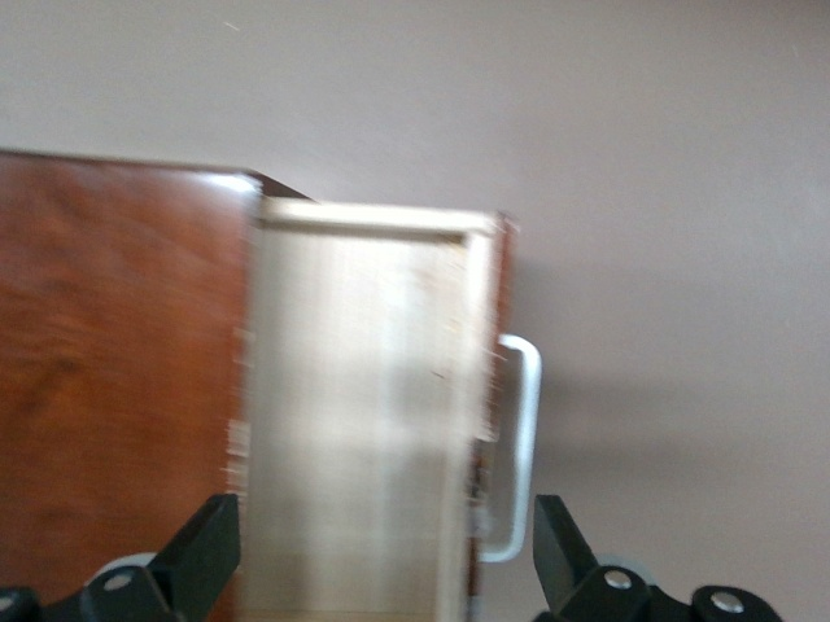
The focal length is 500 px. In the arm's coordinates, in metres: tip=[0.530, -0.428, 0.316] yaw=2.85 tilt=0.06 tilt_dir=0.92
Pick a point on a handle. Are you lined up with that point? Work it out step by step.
Handle: pixel (520, 517)
Going straight down, the gripper lands at: (411, 359)
Offset right in the picture ≈ 0.081 m
Offset up in the picture ≈ -0.121 m
Picture right, in the arm's axes = (cos(yaw), sin(yaw)) = (cos(2.85), sin(2.85)) = (-0.958, 0.287)
Picture up, in the arm's axes = (-sin(yaw), cos(yaw)) = (-0.287, -0.958)
Move = offset right × picture right + offset up × picture up = 0.081 × (-0.958, 0.287) + (-0.121) × (-0.287, -0.958) = (-0.043, 0.139) m
Target = tip + move = (0.530, -0.428) + (-0.043, 0.139) = (0.487, -0.289) m
Length of the move = √((-0.043)² + 0.139²) = 0.145 m
Lined up (within 0.02 m)? 0.145 ≥ 0.02, so no
